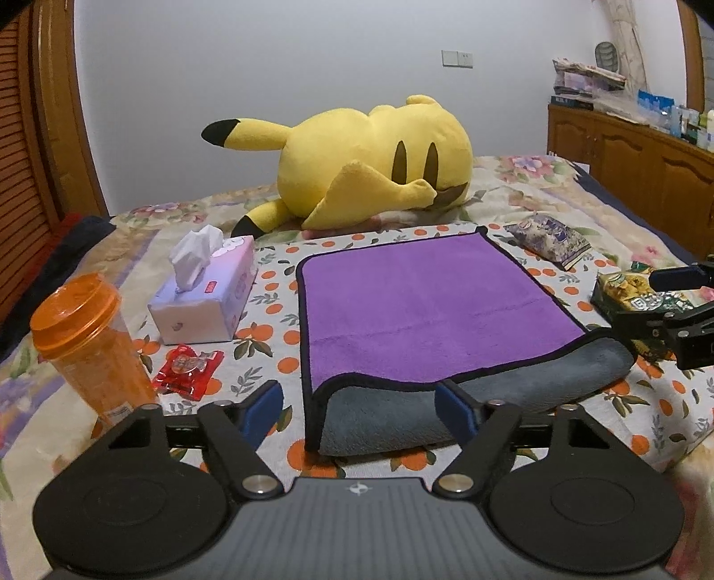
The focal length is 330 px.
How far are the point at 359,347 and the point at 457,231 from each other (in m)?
0.312

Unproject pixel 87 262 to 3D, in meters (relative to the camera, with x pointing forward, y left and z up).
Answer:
(0.506, 0.561, 0.097)

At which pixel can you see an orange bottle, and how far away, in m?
(89, 348), 0.167 m

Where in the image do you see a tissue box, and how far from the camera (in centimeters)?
(205,295), 30.8 centimeters

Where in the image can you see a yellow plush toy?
(371, 161)

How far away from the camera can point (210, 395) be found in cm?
27.3

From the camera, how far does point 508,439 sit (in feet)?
0.249

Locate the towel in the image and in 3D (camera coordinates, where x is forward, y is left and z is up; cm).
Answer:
(429,304), at (35.7, -7.5, 0.6)

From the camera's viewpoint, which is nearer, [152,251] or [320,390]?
[320,390]

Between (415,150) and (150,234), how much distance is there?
0.598m

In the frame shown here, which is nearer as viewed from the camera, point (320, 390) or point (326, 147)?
point (320, 390)

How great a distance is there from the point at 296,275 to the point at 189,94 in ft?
4.788

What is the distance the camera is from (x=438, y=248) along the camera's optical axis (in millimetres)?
466

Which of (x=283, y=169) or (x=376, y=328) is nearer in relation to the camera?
(x=376, y=328)

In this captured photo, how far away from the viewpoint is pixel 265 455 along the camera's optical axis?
223 millimetres

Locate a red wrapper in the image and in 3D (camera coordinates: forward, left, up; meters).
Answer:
[188,370], at (0.279, 0.162, -0.058)

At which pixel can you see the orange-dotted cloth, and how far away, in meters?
(268, 330), 0.343 meters

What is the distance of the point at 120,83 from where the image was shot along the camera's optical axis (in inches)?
41.10

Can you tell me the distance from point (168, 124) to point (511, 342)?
174.4 cm

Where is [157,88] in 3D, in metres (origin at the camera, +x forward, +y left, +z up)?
(1.126, 0.999, 1.089)

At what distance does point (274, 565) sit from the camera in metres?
0.038

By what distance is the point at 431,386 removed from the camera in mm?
252

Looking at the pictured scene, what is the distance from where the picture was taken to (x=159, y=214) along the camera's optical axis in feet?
2.386
